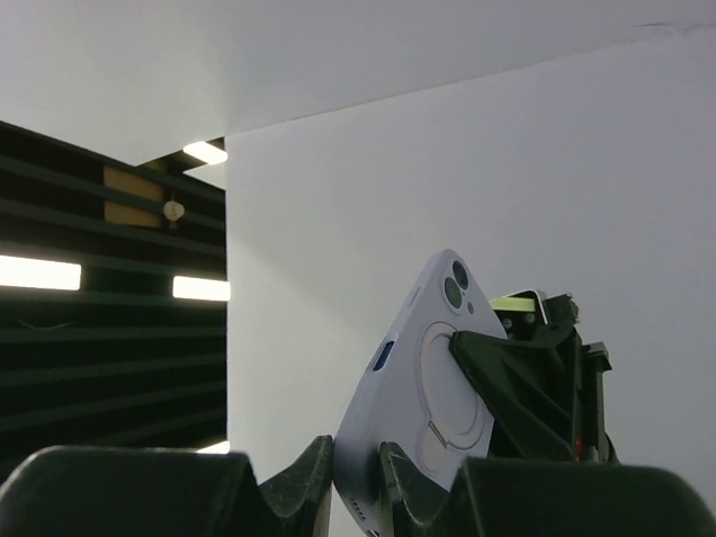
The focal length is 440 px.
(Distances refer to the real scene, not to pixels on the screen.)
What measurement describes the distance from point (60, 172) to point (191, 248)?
0.77 m

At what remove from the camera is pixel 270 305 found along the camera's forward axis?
862 mm

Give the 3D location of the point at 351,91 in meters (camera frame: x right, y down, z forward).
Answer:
(-0.011, -0.308, 0.770)

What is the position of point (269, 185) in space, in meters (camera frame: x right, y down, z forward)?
(-0.178, -0.168, 0.892)

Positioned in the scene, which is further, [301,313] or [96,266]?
[96,266]

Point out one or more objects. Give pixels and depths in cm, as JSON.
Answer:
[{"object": "phone", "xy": [419, 372], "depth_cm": 17.8}]

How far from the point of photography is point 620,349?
627 mm

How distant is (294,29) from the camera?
58.5cm

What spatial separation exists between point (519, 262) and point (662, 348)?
8.79 inches

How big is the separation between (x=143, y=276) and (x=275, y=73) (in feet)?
7.07

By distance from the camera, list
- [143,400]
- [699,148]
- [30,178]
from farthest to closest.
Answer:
[143,400] → [30,178] → [699,148]

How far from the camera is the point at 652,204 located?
0.63m

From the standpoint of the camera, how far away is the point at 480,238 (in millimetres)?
721

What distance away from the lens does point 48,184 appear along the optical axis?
217.8cm

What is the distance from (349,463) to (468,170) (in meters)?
0.67

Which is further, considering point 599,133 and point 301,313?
point 301,313

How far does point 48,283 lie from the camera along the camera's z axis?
2.21m

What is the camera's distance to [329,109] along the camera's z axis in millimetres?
836
